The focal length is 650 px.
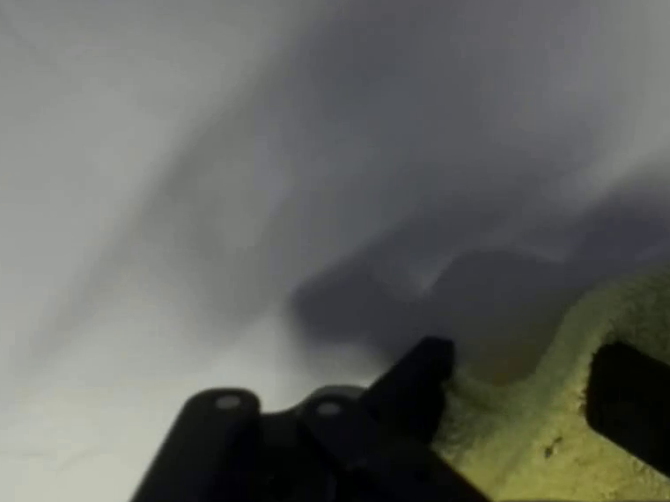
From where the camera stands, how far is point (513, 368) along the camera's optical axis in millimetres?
150

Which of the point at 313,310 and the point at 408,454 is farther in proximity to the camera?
the point at 313,310

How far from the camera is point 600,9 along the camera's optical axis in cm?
11.8

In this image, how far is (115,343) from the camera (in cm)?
15.9

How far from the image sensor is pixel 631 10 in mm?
117

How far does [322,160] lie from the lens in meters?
0.135

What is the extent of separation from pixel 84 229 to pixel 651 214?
12.3cm

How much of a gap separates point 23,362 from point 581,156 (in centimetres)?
13.9

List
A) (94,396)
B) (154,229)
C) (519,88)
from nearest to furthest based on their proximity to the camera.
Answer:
(519,88)
(154,229)
(94,396)

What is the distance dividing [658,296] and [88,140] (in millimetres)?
126

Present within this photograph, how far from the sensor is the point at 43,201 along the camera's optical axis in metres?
0.147

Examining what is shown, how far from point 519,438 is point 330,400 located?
0.169 feet

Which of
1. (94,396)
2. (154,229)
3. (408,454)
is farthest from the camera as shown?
(94,396)

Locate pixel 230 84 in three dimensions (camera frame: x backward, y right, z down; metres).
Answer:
(-0.131, -0.020, -0.033)

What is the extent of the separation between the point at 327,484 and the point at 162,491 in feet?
0.100

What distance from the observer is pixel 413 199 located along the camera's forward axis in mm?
137

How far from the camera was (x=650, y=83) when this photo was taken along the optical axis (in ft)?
0.399

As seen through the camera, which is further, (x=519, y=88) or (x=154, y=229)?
(x=154, y=229)

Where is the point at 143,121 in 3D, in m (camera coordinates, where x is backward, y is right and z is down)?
(-0.137, -0.039, -0.026)

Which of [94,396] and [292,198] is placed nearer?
[292,198]

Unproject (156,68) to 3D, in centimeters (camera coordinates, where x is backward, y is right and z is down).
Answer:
(-13.2, -3.5, -3.6)

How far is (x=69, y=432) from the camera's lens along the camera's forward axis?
0.172m

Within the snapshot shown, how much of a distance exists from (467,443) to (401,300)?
0.122ft
